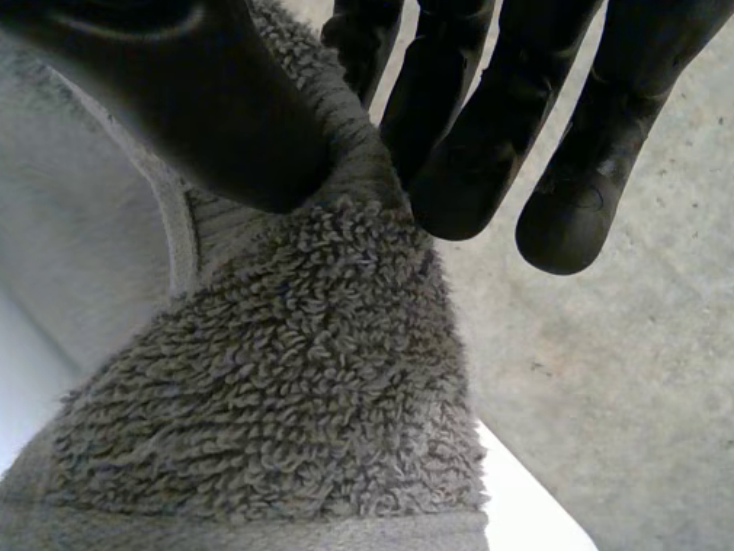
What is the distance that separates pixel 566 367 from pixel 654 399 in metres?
0.11

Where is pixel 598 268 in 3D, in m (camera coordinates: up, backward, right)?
(0.009, -0.668, 0.272)

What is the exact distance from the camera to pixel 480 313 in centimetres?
73.1

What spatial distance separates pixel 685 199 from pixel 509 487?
1.274 feet

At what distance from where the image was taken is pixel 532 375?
28.31 inches

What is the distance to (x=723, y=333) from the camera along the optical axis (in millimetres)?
629

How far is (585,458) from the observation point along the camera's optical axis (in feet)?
2.33

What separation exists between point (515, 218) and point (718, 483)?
1.282 ft

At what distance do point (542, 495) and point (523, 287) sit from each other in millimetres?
267

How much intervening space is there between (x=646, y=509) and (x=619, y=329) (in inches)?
9.06

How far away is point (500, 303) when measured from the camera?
2.358 feet

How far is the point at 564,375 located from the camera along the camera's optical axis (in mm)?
704

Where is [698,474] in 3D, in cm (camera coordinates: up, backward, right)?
(-23.6, -66.5, 39.2)

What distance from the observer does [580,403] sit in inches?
27.64

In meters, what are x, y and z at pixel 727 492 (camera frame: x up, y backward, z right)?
(-0.253, -0.656, 0.422)

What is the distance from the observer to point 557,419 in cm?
71.6

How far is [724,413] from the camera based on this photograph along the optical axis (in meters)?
0.64

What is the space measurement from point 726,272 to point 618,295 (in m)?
0.11
